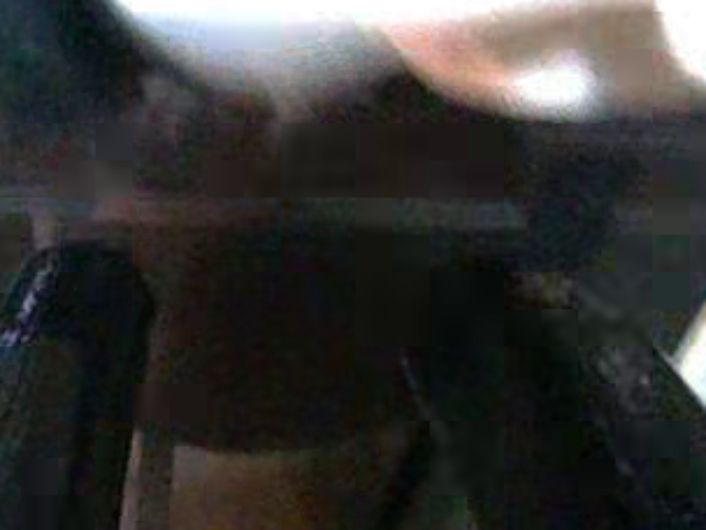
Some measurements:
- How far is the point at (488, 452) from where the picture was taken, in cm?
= 8.7
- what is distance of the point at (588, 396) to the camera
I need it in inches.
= 2.9
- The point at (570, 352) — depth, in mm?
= 78
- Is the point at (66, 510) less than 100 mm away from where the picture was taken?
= Yes
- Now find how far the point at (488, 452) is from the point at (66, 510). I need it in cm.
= 4.0
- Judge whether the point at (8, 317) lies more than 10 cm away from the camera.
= No
